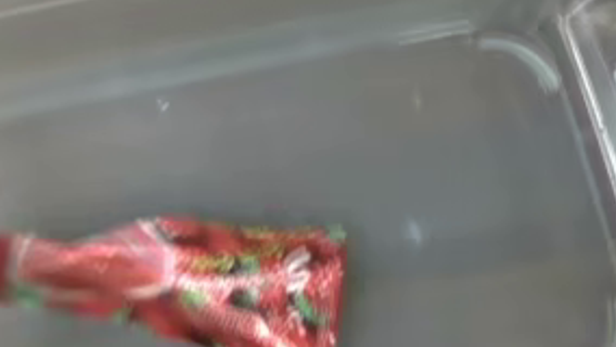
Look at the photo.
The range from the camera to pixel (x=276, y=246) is 271 millimeters.
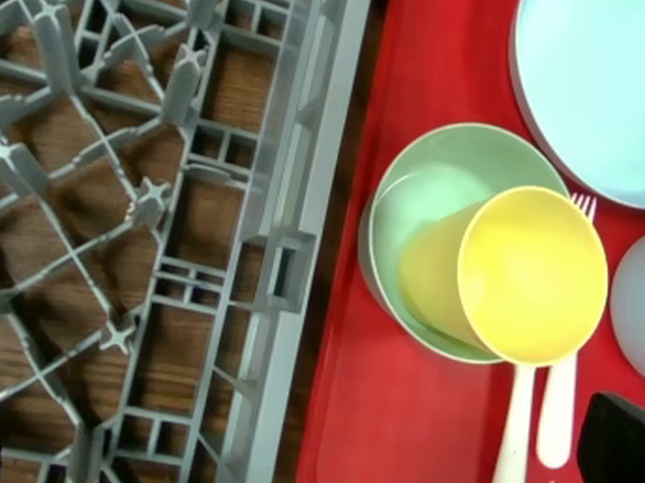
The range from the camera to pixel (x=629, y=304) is 370 millimeters.
